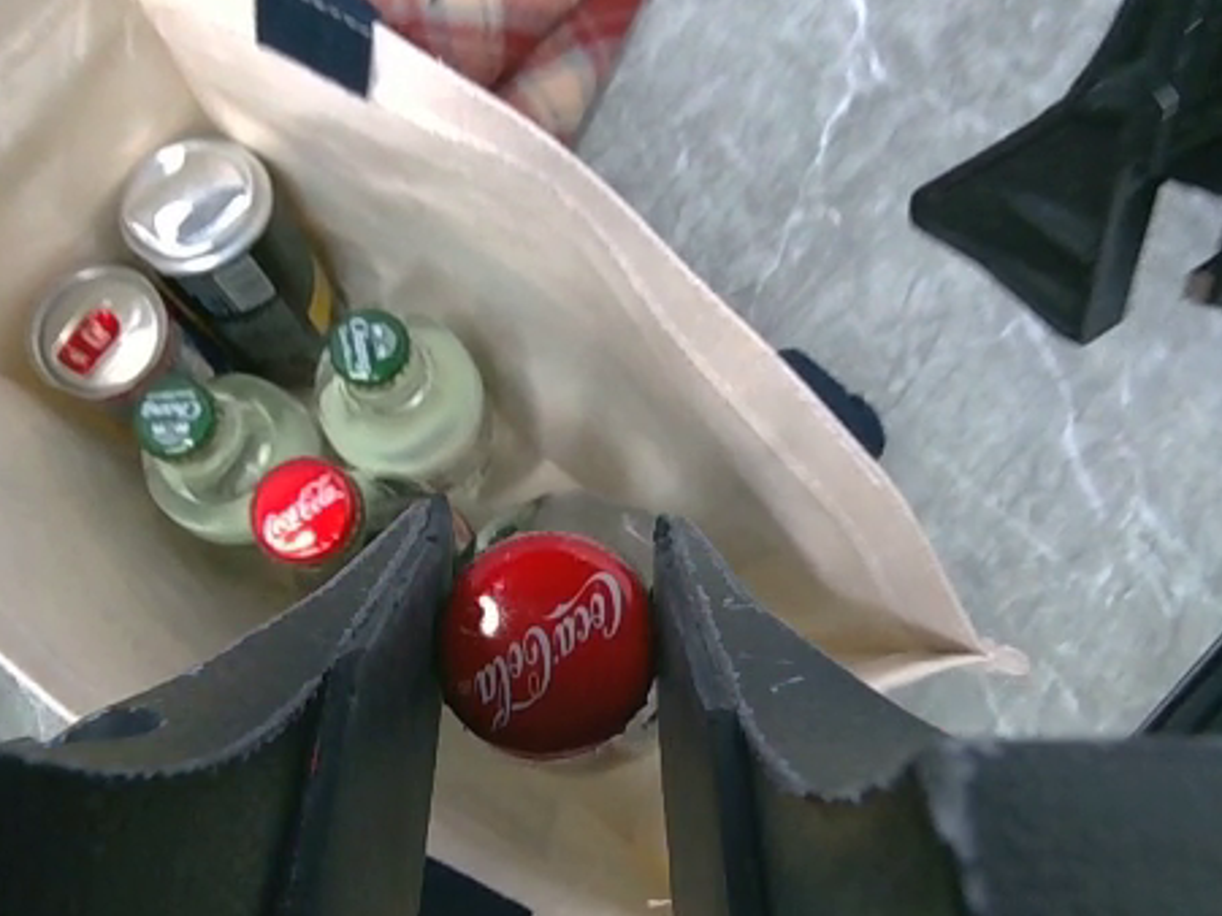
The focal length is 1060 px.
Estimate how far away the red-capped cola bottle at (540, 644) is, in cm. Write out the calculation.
Physical span ~ 1.8 cm
Opposite edges: (443, 644), (648, 644)
Span in pixels = 648 - 443 = 205 px
Distance from the camera = focal length * physical span / span in pixels = 1060 * 1.8 / 205 = 9.3 cm
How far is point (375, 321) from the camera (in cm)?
35.8
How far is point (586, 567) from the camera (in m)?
0.122
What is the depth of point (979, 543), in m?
0.516
